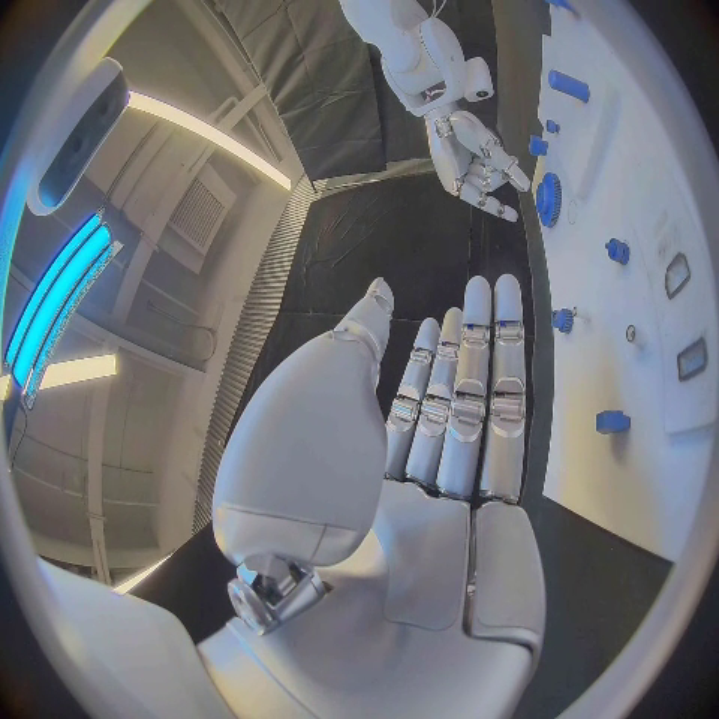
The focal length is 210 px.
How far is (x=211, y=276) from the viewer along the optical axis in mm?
1885

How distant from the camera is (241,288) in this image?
63.67 inches

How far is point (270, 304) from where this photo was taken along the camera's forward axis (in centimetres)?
134.1

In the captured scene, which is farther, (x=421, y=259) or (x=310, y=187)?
(x=310, y=187)

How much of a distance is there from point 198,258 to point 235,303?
886mm

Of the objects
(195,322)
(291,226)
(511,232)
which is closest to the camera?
(511,232)

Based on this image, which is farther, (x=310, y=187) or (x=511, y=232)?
(x=310, y=187)

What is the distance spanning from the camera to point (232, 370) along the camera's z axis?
1423 millimetres

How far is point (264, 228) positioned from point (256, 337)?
3.214ft

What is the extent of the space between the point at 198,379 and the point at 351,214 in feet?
6.29

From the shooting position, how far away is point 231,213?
199.6 centimetres

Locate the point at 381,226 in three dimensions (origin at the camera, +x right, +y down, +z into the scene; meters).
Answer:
(0.094, -0.556, 0.966)

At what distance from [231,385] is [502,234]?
72.52 inches

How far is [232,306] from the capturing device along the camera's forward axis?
1627 mm

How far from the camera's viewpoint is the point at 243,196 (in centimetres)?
200.8

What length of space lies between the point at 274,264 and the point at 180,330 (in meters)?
1.35

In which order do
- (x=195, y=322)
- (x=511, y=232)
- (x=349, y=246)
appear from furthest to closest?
(x=195, y=322)
(x=349, y=246)
(x=511, y=232)

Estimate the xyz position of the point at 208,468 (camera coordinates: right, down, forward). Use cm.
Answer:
(-129.0, 71.7, 133.9)

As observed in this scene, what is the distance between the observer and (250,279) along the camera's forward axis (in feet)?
5.15

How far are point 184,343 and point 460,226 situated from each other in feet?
8.48

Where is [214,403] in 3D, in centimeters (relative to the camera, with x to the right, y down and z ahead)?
(-126.7, 29.0, 147.0)

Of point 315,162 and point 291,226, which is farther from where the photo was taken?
point 291,226

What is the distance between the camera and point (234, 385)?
54.01 inches
